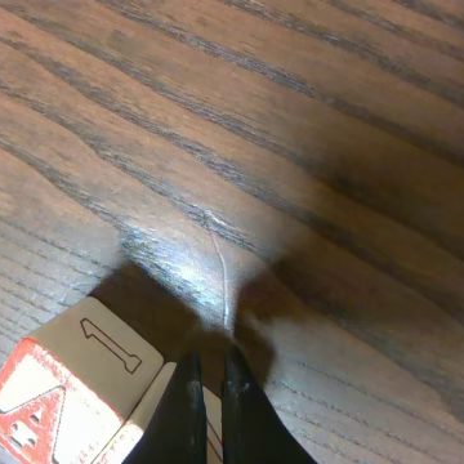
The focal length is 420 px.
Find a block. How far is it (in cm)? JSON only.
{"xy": [81, 367], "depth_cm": 9.5}
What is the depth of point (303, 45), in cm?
9.9
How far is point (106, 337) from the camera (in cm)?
10.8
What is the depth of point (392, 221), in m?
0.100
